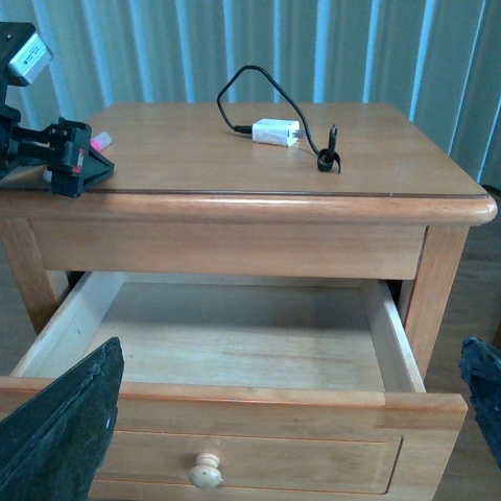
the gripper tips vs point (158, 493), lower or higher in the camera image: higher
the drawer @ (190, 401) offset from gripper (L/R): left 0.05 m
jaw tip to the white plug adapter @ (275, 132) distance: 0.41 m
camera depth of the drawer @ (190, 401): 0.29 m
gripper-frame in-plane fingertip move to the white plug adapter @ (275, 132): right 0.02 m, down 0.05 m
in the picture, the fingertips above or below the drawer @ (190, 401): above
